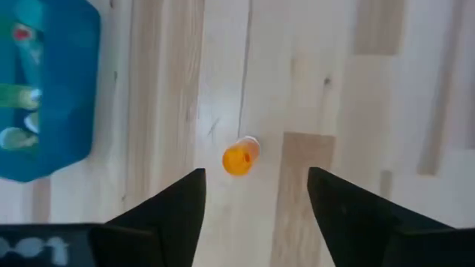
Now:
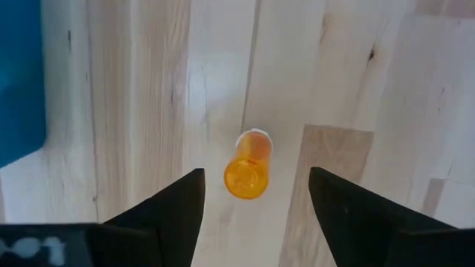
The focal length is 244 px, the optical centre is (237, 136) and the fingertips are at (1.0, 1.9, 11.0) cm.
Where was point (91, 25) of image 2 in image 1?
[132, 67]
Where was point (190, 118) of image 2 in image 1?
[199, 133]
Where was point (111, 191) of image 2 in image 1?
[137, 192]
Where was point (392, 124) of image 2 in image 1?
[348, 130]
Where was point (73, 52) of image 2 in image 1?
[117, 86]
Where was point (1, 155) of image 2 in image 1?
[53, 163]
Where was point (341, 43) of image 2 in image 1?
[305, 74]
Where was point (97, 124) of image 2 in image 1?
[131, 138]
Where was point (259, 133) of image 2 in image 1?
[250, 139]
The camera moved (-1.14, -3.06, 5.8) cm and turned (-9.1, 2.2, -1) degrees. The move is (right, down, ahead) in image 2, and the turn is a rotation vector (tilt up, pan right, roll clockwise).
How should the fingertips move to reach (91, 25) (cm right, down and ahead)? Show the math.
Same point in image 1: (132, 67)
Lens distortion: small
With the camera's turn undone = (132, 67) rotated by (9.1, -2.2, 1) degrees = (115, 19)
Parallax in x = 115 − 91 = 24 px
Pixels from centre = 115 − 237 = -122 px
Depth = (focal length × move right − pixels from centre × move ahead) / parallax = (244 × (-1.14) − (-122) × 5.8) / 24 = (-278.16 − (-707.6)) / 24 = 429.44 / 24 = 17.9 cm
Right of the camera ≈ -10.8 cm
Down from the camera ≈ -8.3 cm
Offset = (right, down, depth) − fingertips = (-10.8, -8.3, 17.9) − (1.0, 1.9, 11.0) = (-11.8, -10.2, 6.9) cm
If I closed now, would that point be between the fingertips? no
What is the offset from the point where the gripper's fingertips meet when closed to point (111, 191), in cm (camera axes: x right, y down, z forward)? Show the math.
Same point in image 1: (137, 192)
Lens distortion: small
With the camera's turn undone = (137, 192) rotated by (9.1, -2.2, 1) degrees = (128, 151)
Parallax in y = 151 − 191 = -40 px
Pixels from centre = 151 − 136 = 15 px
Depth = (focal length × move down − pixels from centre × move ahead) / parallax = (244 × (-3.06) − 15 × 5.8) / (-40) = (-746.64 − 87) / (-40) = -833.64 / (-40) = 20.8 cm
Right of the camera = (x − centre x) × depth / focal length = (111 − 237) × 20.8 / 244 = -10.7 cm
Down from the camera = (y − centre y) × depth / focal length = (191 − 136) × 20.8 / 244 = 4.7 cm
Offset = (right, down, depth) − fingertips = (-10.7, 4.7, 20.8) − (1.0, 1.9, 11.0) = (-11.7, 2.8, 9.8) cm
If I closed now, would that point be between the fingertips? no
